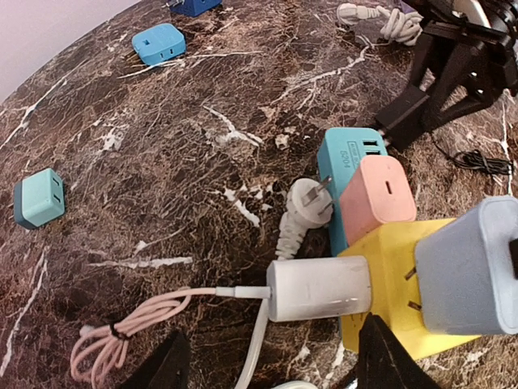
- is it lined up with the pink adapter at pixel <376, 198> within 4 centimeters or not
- no
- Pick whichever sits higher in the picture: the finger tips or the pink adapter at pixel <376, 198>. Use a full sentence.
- In the picture, the pink adapter at pixel <376, 198> appears higher than the finger tips.
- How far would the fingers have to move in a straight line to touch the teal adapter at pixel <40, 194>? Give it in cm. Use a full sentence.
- Measured at the fingertips, my distance to the teal adapter at pixel <40, 194> is 21.0 centimeters.
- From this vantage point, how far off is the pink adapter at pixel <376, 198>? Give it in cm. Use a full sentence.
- The range from the camera to the pink adapter at pixel <376, 198> is 13.3 centimeters.
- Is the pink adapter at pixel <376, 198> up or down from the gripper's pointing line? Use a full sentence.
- To aim directly at the pink adapter at pixel <376, 198>, the end effector must shift, in its own frame, up.
